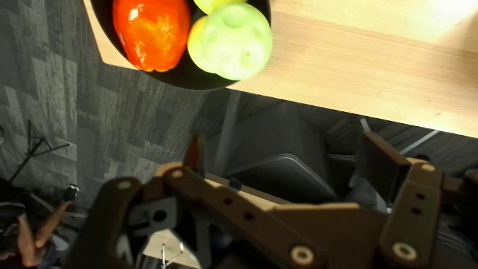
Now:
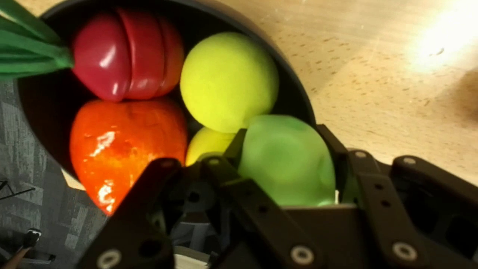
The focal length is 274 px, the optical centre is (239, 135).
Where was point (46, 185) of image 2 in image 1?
[79, 141]
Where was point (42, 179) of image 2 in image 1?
[75, 134]
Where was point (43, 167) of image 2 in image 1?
[74, 122]
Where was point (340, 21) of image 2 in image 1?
out of view
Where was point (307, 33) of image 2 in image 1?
out of view
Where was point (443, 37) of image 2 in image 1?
out of view
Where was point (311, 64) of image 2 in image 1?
out of view
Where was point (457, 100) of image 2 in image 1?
out of view
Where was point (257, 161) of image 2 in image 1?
out of view
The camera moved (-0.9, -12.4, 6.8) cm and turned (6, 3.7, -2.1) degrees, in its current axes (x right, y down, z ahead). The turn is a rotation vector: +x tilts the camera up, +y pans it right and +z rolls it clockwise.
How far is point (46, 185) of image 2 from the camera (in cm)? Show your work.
Match in image 1: (79, 141)
Lens distortion: small
With the camera's turn undone = (79, 141) rotated by (-6, -3.7, 2.1) degrees = (52, 164)
Disparity in y = 164 - 185 = -21 px
Pixels from centre = 164 - 135 = 29 px
Depth = (focal length · move down - pixels from centre · move ahead) / disparity = (274 · (-12.4) - 29 · 6.8) / (-21) = (-3397.6 - 197.2) / (-21) = -3594.8 / (-21) = 171.2 cm
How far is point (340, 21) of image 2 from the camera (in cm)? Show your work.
Match in image 1: out of view, so can't triangulate
Depth ≈ 15.3 cm
